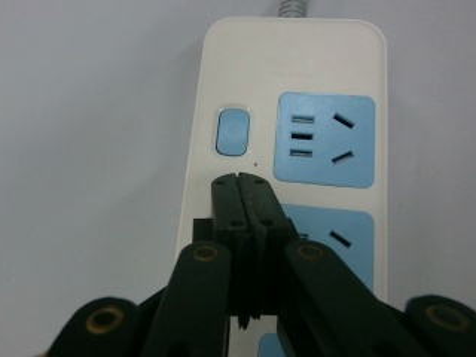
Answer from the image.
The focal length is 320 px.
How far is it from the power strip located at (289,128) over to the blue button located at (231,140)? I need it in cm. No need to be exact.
2
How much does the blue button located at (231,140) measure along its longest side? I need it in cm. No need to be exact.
2
